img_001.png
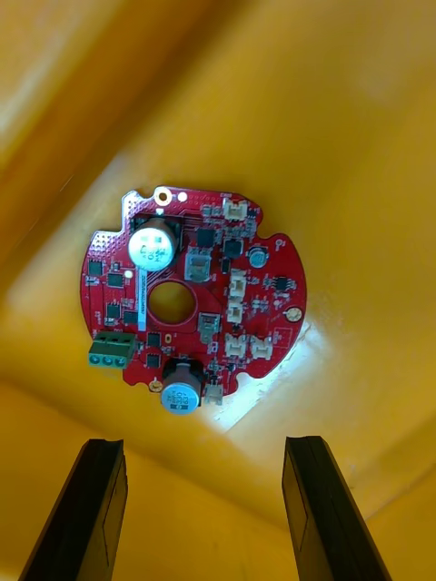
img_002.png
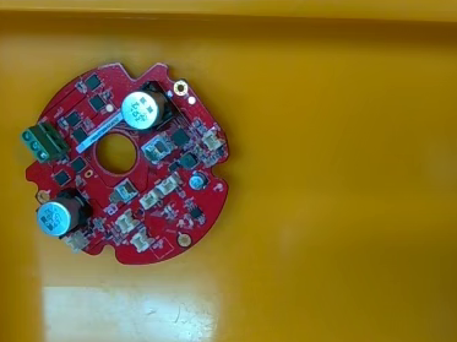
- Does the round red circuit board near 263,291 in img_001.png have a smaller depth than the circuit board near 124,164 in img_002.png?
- yes
